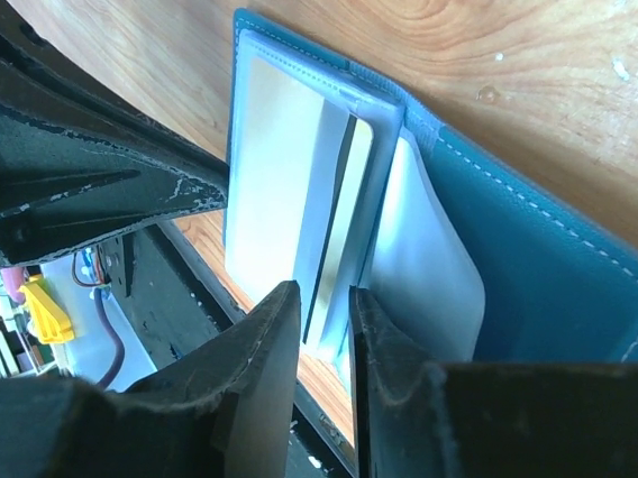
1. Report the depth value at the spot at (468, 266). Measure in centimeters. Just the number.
10.8
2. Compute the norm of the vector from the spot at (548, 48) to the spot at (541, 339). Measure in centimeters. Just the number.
6.2
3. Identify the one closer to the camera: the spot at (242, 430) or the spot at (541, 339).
spot at (242, 430)
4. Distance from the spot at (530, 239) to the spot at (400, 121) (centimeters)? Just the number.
4.3
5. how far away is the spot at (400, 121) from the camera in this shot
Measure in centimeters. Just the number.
12.1
